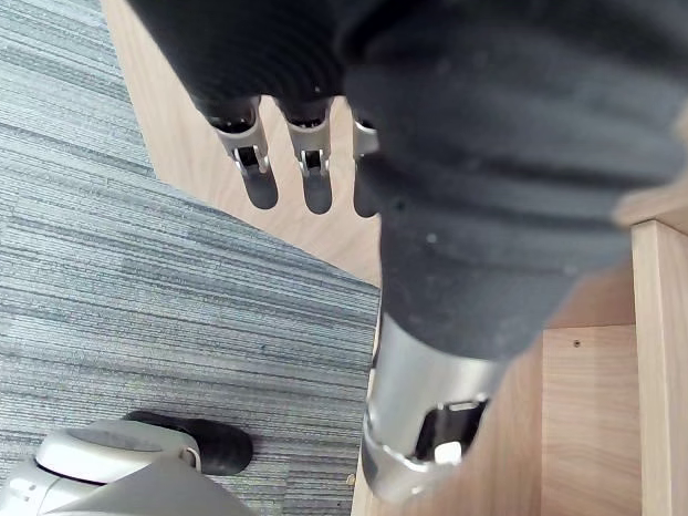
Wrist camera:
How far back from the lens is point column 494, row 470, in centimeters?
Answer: ~58.1cm
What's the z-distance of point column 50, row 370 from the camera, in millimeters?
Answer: ~466mm
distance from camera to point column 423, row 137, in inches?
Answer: ~1.9in
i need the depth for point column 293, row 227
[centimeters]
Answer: ~50.0cm
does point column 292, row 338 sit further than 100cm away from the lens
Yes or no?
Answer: no
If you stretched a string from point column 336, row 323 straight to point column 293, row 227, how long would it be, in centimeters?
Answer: ~21.7cm
